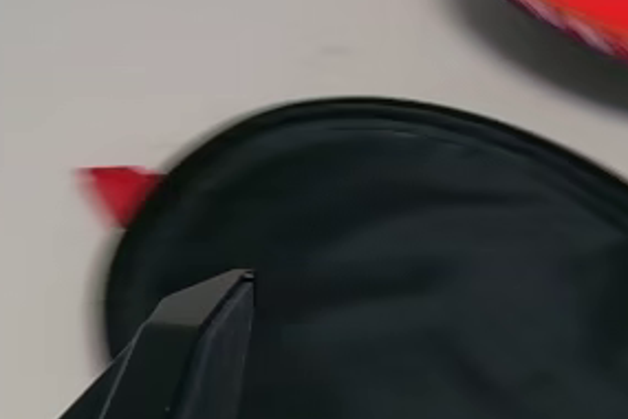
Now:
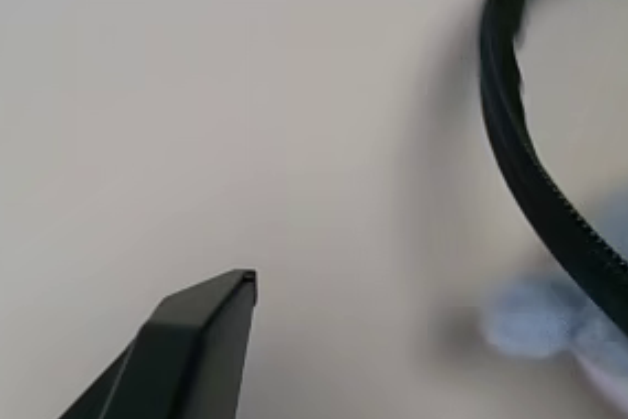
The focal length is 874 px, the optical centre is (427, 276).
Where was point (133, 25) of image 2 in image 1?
out of view
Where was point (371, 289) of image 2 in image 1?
out of view
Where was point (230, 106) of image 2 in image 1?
out of view
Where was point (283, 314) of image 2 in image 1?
out of view
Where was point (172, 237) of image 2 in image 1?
out of view
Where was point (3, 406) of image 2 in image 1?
out of view
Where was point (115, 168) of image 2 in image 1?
out of view
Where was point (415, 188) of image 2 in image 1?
out of view
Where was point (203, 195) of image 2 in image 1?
out of view
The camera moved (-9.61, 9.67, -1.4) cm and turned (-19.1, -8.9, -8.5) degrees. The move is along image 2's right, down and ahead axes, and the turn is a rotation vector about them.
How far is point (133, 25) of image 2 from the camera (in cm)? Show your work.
Match in image 1: out of view, so can't triangulate
Depth ≈ 23.7 cm
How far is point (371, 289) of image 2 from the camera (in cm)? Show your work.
Match in image 1: out of view, so can't triangulate
Depth ≈ 20.9 cm
